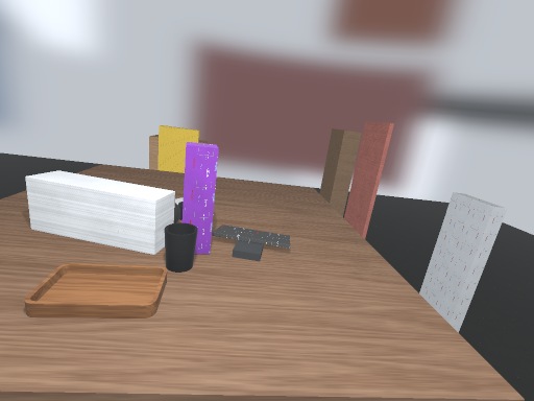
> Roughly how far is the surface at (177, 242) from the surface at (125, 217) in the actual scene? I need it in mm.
115 mm
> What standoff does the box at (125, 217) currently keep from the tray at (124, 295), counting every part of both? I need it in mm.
63 mm
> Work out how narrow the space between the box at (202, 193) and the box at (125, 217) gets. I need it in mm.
20 mm
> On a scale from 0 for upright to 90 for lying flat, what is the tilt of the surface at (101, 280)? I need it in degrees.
90 deg
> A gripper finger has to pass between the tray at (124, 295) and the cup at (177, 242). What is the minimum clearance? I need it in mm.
18 mm
